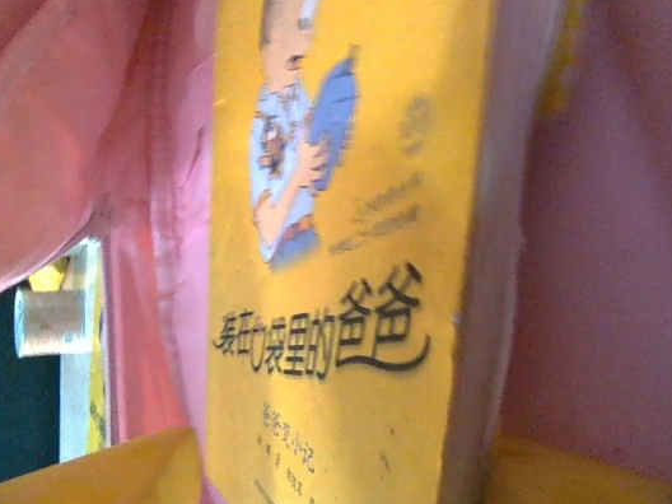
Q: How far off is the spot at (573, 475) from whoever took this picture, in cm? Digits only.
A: 7.1
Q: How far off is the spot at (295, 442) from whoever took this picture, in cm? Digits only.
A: 10.1
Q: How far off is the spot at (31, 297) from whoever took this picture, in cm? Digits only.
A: 53.4
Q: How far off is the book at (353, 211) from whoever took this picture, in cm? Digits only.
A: 9.2
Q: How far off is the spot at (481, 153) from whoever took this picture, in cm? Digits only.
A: 6.8
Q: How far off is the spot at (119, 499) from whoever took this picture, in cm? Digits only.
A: 6.5
